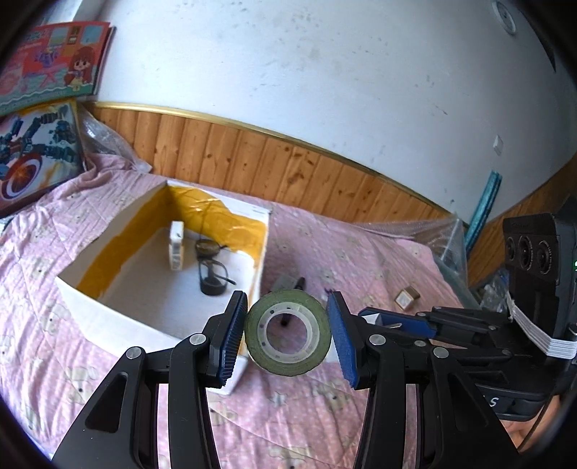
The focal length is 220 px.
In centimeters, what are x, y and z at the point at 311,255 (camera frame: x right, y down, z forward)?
(6.8, 4.1, 57.3)

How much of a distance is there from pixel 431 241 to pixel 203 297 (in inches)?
40.40

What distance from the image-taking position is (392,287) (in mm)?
570

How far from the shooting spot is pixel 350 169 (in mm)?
734

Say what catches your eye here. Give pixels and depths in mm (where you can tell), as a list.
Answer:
- bed (288, 415): 226 mm
- white box (86, 307)
- green tape roll (287, 334): 347 mm

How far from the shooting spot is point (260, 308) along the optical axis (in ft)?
0.37

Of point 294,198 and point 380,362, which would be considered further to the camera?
point 294,198

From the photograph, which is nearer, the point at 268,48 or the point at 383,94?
the point at 268,48

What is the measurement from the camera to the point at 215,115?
0.59 metres

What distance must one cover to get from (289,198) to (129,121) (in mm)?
647

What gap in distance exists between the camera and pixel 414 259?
80.2 cm

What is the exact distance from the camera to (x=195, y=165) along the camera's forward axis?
670 mm

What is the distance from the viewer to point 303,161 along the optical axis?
0.70 m

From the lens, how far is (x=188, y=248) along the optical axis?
1.400 ft

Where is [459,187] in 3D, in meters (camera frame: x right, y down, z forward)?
(0.837, -0.252, 0.805)

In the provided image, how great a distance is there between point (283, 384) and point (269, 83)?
736 mm

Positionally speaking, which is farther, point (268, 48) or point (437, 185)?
point (437, 185)

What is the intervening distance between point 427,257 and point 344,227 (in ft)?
1.30
